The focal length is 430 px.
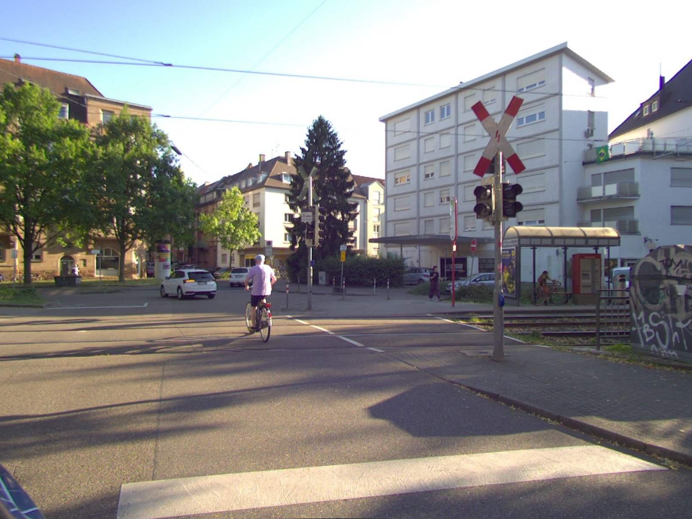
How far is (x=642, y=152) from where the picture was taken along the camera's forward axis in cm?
3404

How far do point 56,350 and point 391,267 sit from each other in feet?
87.1

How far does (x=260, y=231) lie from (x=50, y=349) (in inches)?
2088

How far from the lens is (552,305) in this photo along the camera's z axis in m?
16.1

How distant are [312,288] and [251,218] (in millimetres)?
28718

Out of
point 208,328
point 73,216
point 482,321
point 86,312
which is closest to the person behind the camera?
point 208,328

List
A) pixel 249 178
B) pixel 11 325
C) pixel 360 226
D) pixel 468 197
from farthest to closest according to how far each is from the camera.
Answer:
pixel 360 226 → pixel 249 178 → pixel 468 197 → pixel 11 325

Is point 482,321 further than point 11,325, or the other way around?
point 482,321

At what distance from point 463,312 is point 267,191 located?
4877 centimetres

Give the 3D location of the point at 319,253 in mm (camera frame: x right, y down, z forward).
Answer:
(-2283, -507, 36795)

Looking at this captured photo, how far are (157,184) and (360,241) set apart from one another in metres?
39.1

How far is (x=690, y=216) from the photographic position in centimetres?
3480

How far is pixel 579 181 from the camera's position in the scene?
3749cm

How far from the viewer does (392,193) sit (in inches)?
2019

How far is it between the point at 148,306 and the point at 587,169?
3661 cm

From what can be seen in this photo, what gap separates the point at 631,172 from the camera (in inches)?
1382

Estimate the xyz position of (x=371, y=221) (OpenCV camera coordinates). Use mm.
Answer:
(4090, -6094, 70437)

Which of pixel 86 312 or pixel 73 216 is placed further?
pixel 73 216

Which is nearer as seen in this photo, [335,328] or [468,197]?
[335,328]

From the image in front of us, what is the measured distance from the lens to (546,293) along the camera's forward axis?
650 inches

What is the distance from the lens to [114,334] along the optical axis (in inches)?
369

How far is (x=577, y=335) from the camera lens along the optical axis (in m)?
10.7

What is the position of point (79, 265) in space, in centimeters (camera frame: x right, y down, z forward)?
(-2849, 63, 4550)
